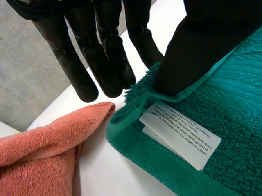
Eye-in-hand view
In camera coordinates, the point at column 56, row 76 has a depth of 53.1 centimeters.
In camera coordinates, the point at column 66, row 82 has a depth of 55.1 centimeters.
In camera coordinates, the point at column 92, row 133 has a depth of 24.0 centimeters.
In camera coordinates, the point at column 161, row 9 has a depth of 46.6 centimeters.
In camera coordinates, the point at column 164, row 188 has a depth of 13.2 centimeters.
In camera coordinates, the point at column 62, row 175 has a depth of 16.7 centimeters.
